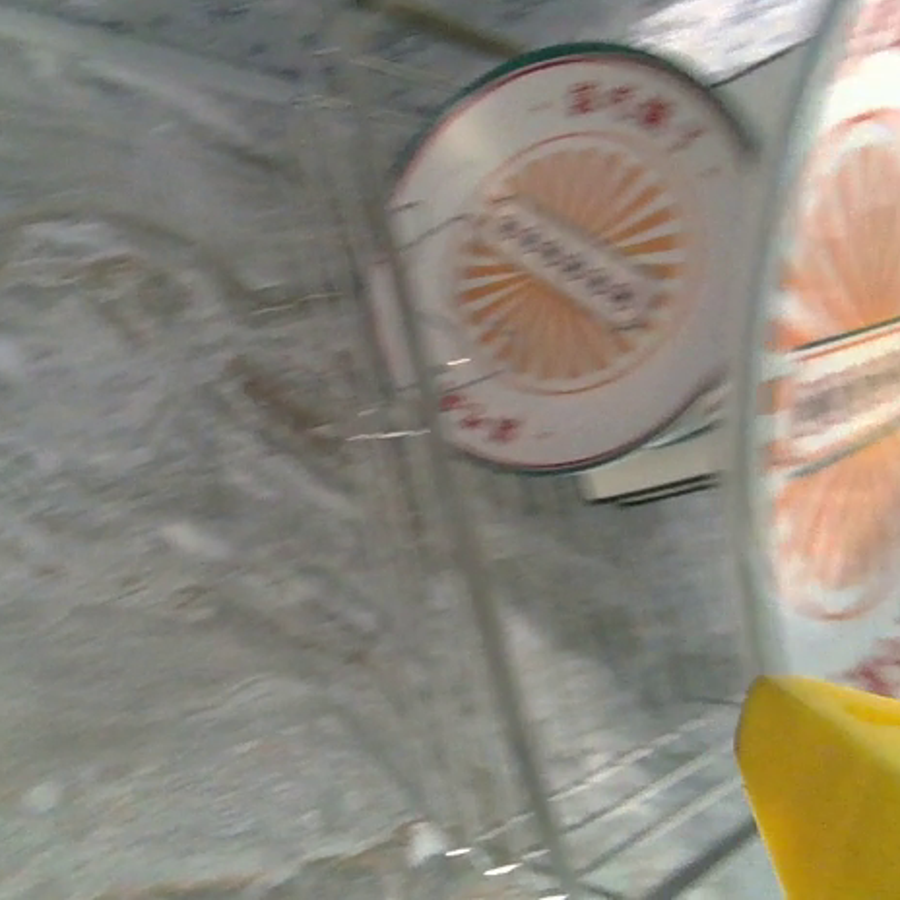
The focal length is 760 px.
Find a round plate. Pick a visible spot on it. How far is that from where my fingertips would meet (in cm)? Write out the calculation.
Where the fingertips would meet: at (357, 722), depth ≈ 9.3 cm
Round plate: at (563, 206), depth ≈ 36.5 cm
Ahead = object depth - fingertip depth = 36.5 - 9.3 = 27.2 cm
Right of the fingertips ≈ 10.3 cm
Down from the fingertips ≈ -14.5 cm
Total distance = sqrt(ahead^2 + right^2 + down^2) = sqrt(27.2^2 + 10.3^2 + (-14.5)^2) = 32.5 cm
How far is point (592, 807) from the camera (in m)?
0.42
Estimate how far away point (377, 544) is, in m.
0.39
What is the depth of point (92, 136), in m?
0.37
